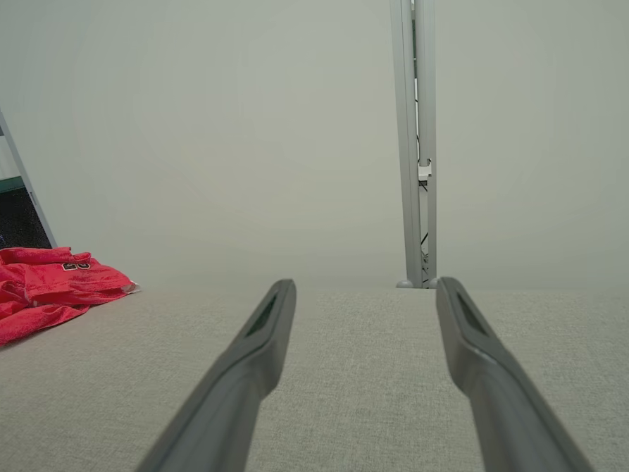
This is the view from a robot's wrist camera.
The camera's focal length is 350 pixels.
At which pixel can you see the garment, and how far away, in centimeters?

(30, 289), 51.8cm

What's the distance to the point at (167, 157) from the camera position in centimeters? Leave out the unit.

81.9

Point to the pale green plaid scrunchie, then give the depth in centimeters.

Not in the image.

